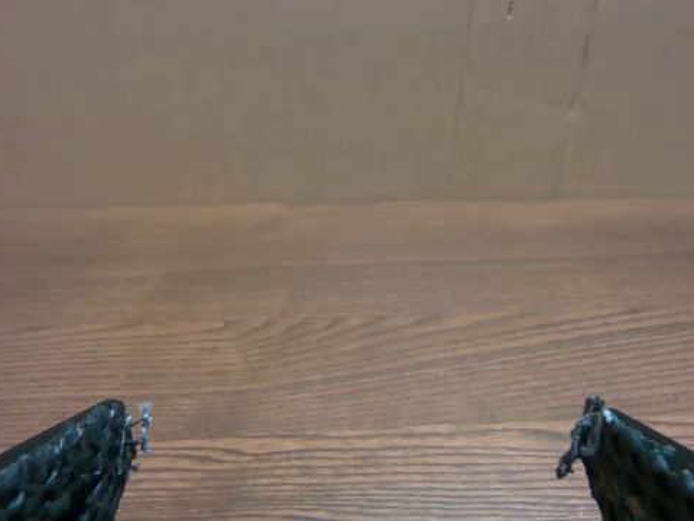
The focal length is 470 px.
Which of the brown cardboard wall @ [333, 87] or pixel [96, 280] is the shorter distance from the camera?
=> pixel [96, 280]
